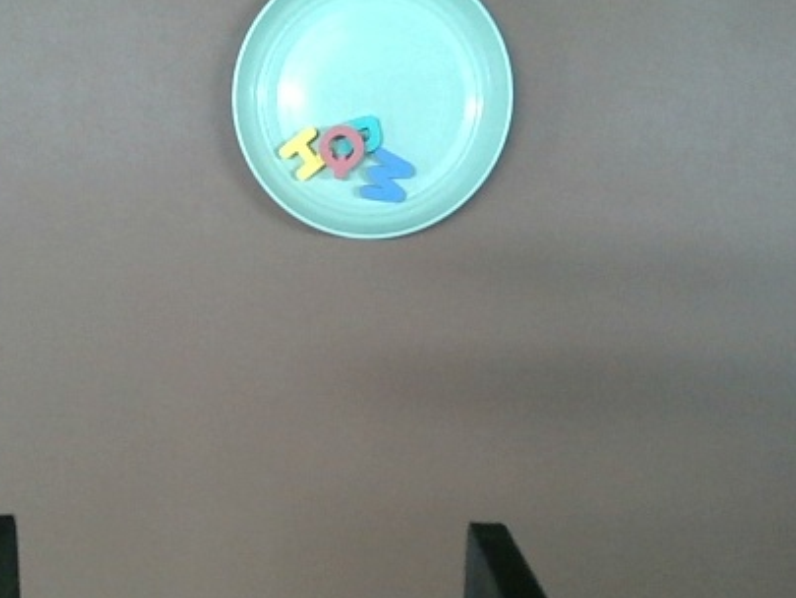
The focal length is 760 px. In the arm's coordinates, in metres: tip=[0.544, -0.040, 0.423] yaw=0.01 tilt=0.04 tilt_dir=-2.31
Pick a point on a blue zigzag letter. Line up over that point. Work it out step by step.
Blue zigzag letter: at (384, 189)
Where the gripper would land: (295, 285)
Error right in the picture ≈ 0.068 m
Error up in the picture ≈ 0.072 m
Picture right, in the arm's axes = (cos(yaw), sin(yaw)) = (cos(0.01), sin(0.01)) = (1.000, 0.010)
Picture up, in the arm's axes = (-sin(yaw), cos(yaw)) = (-0.010, 1.000)
Move = error right * picture right + error up * picture up = 0.068 * (1.000, 0.010) + 0.072 * (-0.010, 1.000) = (0.067, 0.073) m
New position = tip + move = (0.544, -0.040) + (0.067, 0.073) = (0.611, 0.033) m
Distance to move = sqrt(0.067^2 + 0.073^2) = 0.099 m
Lined up already (within 0.02 m)? 0.099 >= 0.02, so no
